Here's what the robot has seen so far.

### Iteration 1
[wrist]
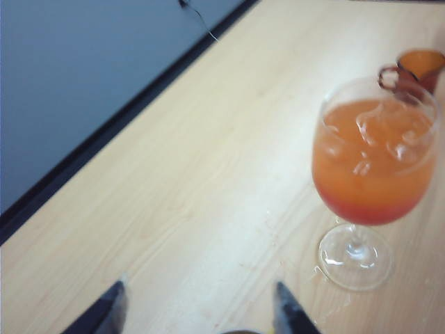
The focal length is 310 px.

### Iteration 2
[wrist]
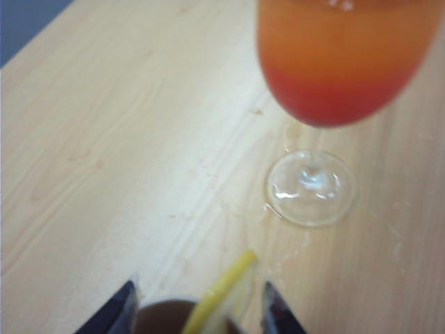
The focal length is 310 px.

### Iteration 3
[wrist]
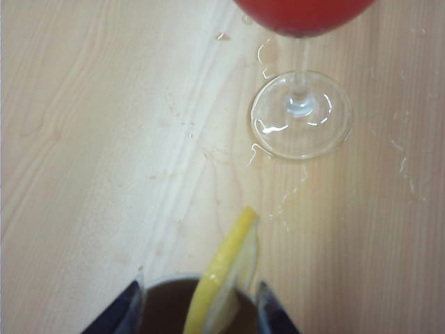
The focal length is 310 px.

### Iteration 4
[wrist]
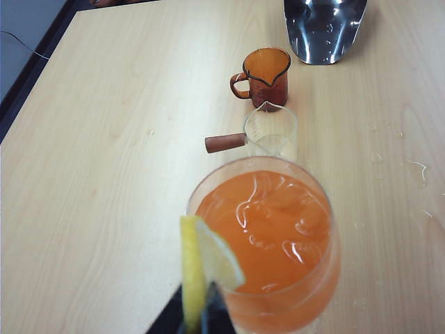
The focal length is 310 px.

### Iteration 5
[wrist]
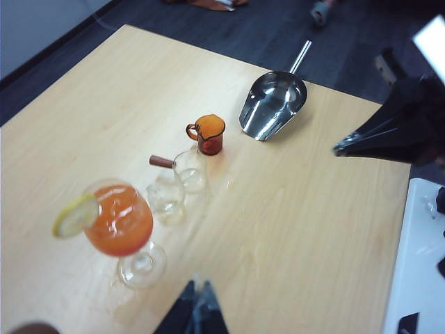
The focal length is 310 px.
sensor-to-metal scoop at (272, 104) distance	696 mm.
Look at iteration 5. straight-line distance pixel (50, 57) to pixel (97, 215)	2030 mm.
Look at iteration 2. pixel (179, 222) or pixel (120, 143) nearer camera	Pixel (179, 222).
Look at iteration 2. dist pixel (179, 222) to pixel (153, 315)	124 mm.
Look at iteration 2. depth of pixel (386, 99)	134 mm.
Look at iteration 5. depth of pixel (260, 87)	701 mm.
